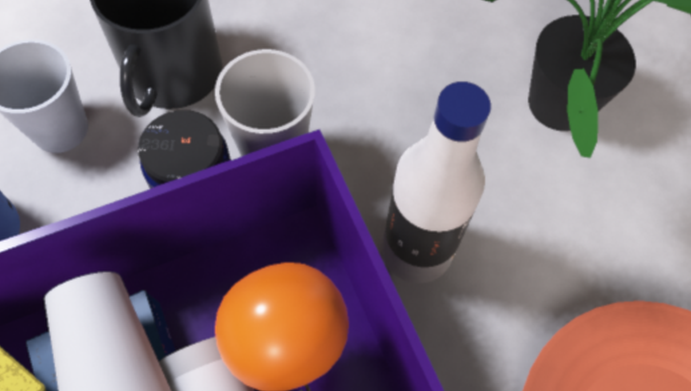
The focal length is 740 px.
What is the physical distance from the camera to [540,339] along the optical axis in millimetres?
586

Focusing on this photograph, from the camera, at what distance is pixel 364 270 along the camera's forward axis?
0.522m

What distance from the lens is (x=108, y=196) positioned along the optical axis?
0.629 meters

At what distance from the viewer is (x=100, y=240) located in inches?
20.61

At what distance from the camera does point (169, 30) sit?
1.865 feet

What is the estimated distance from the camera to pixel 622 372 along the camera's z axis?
0.572m

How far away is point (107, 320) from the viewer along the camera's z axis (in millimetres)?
459

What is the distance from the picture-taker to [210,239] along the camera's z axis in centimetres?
59.8

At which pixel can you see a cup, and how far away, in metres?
(31,86), 0.628 metres

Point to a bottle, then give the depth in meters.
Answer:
[437,187], 0.459 meters
